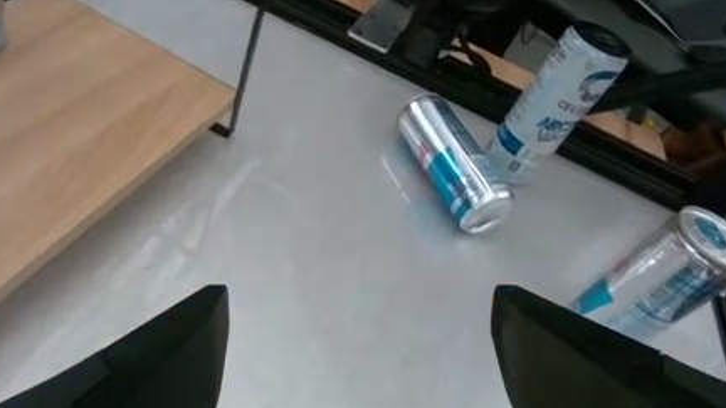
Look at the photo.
Input: Would point (244, 133) be farther from the viewpoint than point (165, 219)?
Output: yes
Input: Determine whether point (662, 204) is positioned at a distance of less than 30 in from the camera.
Output: yes
Input: Determine whether point (331, 291) or point (624, 204) is closer to the camera.
Output: point (331, 291)
Input: Point (256, 140) — depth, in inches? Leave out the unit.
Output: 18.5
Input: How far back from the lens is point (536, 76), in inches? Leave out the unit.
Output: 20.2
Input: I want to know how far point (624, 204) is from point (662, 204). (Unit: inches) Leave out the unit.
Output: 2.4
